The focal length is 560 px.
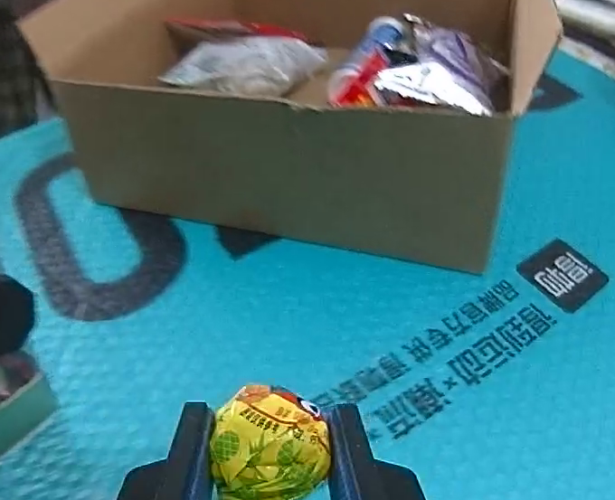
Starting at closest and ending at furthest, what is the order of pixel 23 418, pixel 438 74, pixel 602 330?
pixel 23 418
pixel 602 330
pixel 438 74

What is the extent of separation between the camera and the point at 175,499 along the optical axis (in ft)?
0.27

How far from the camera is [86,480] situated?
194mm

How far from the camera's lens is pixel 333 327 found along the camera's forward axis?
0.24 m

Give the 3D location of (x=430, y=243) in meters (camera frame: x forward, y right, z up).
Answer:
(0.257, 0.058, 0.003)

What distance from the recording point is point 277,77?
1.112 feet

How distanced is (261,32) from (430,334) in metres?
0.24

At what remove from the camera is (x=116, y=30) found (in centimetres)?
31.0

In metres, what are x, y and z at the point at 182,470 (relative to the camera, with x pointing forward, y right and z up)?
(0.091, -0.022, -0.039)

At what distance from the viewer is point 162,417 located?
0.707ft

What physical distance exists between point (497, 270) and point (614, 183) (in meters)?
0.12

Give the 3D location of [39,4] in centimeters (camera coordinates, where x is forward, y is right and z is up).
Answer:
(69.2, -38.6, 36.6)

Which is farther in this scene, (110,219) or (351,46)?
(351,46)

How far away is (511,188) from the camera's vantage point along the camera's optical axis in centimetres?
30.8

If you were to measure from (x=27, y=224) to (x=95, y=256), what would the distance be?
0.07m

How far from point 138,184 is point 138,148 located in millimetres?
28

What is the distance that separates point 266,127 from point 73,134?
0.12m

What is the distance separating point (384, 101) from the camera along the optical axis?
0.872 ft

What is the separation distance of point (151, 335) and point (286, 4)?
12.32 inches

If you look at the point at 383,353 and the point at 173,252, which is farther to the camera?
the point at 173,252

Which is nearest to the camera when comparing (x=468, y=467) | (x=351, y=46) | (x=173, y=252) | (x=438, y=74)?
(x=468, y=467)

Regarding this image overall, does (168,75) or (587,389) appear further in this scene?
(168,75)

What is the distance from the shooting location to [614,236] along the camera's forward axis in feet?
0.91
